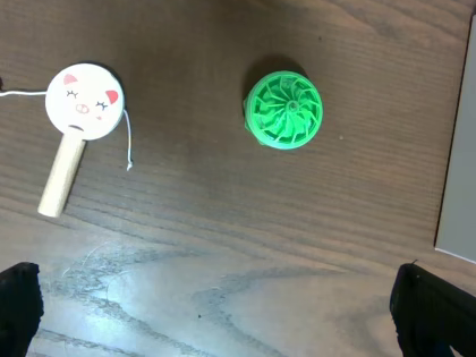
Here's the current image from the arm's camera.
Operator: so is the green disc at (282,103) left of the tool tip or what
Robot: no
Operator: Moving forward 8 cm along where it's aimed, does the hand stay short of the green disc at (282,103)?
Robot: yes
